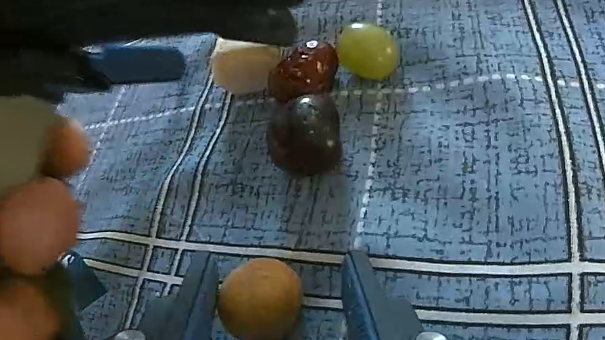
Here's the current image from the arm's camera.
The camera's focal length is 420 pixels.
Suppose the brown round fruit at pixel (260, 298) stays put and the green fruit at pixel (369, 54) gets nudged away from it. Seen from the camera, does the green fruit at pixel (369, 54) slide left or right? right
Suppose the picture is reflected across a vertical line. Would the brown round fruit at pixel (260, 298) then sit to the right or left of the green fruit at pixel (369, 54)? right
